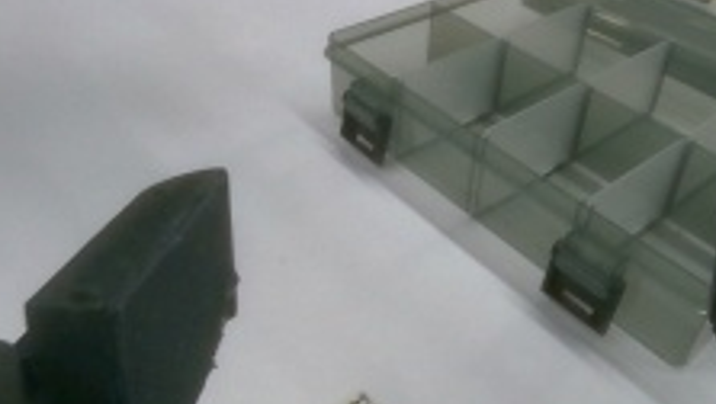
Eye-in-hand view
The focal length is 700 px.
Question: The spot at (704, 203) — depth?
Answer: ~270 millimeters

Question: How far into the scene is the spot at (341, 389), counting from the camera?
Answer: ~224 millimeters

Question: The spot at (470, 101) — depth?
Answer: ~320 millimeters

Question: Determine whether the spot at (258, 56) is located at a distance greater than 300 millimeters from the camera.
Answer: Yes

Question: How far is the spot at (117, 286) from me, looking through this camera?
Answer: ~68 millimeters

Question: distance from camera to the spot at (431, 296)?
Answer: ~252 millimeters

Question: Depth of the spot at (547, 213) from the viewer?
Answer: ~240 millimeters

